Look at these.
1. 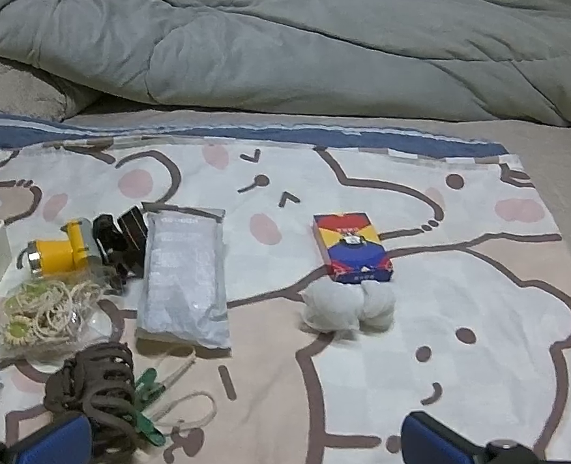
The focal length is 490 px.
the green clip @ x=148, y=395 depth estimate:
34.1 cm.
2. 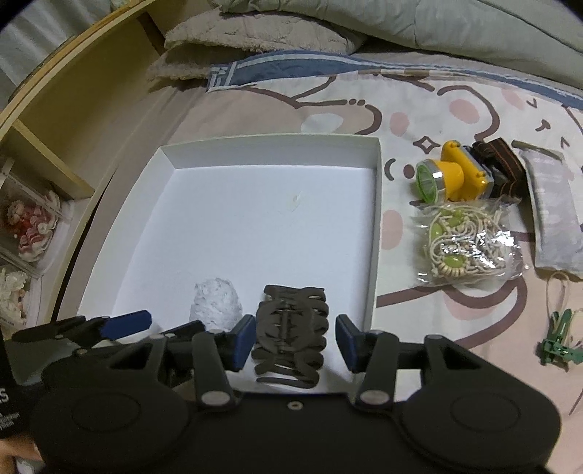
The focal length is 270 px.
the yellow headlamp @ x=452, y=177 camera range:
23.7 cm.
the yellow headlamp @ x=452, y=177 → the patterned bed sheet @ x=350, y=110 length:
20.1 cm.
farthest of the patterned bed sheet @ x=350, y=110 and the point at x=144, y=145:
The point at x=144, y=145.
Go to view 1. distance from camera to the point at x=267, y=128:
68.7 cm.
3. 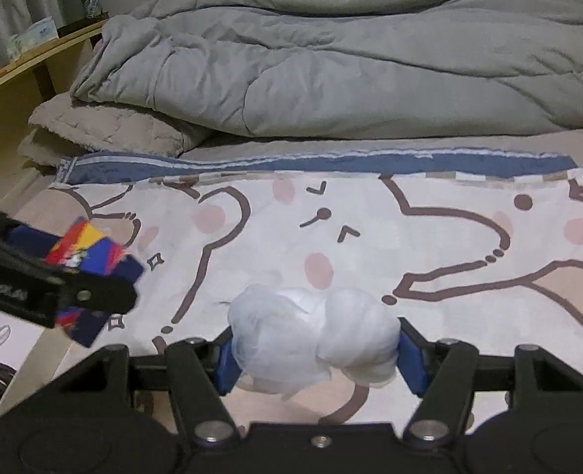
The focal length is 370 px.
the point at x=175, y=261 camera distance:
43.9 cm.
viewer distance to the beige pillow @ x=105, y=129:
65.8 cm.
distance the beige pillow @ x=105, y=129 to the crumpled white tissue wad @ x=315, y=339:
70.9 cm.
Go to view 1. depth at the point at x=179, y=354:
37.8 cm.
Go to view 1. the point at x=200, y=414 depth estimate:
33.3 cm.
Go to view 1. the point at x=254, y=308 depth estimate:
42.3 cm.
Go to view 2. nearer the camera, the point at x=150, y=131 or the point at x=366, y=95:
The point at x=366, y=95.
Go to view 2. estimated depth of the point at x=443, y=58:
40.2 cm.
